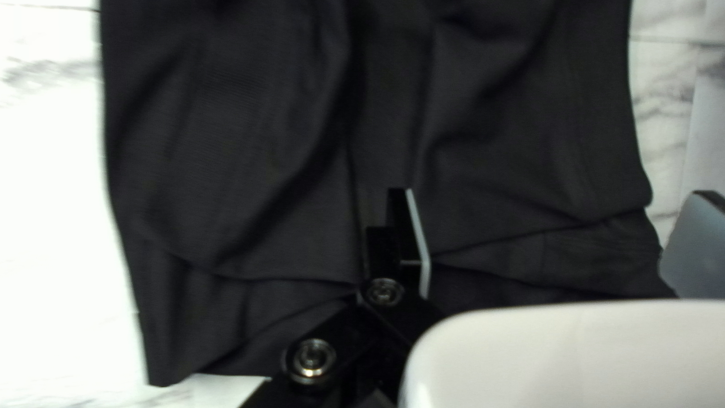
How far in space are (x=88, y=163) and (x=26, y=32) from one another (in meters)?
0.06

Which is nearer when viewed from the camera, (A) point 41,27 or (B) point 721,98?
(A) point 41,27

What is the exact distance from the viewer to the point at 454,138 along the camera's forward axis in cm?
24.4

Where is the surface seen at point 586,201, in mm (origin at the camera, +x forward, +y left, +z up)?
(262, -121, 1)

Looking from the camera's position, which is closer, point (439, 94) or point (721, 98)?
point (439, 94)

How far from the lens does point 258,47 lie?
0.697 feet

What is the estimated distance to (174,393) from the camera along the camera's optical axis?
0.815 feet

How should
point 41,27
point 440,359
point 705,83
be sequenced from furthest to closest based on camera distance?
1. point 705,83
2. point 41,27
3. point 440,359

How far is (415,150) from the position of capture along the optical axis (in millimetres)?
241

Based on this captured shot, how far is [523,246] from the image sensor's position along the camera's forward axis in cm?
26.1

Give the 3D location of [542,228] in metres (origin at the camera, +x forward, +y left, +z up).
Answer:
(0.261, -0.097, -0.013)

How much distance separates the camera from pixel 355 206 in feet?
0.79

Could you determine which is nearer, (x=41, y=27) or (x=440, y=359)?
(x=440, y=359)

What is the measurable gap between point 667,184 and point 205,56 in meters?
0.29

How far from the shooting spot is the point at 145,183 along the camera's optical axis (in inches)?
8.24

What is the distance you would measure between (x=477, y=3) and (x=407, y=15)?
0.111 ft

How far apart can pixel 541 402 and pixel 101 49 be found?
0.21 metres

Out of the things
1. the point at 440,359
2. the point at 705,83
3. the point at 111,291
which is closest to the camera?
the point at 440,359

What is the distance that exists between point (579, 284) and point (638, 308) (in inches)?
7.76

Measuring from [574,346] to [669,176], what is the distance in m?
0.29

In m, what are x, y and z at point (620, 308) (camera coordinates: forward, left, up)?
(0.082, -0.043, -0.018)

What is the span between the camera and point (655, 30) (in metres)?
0.29

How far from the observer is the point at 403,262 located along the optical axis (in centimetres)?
11.2
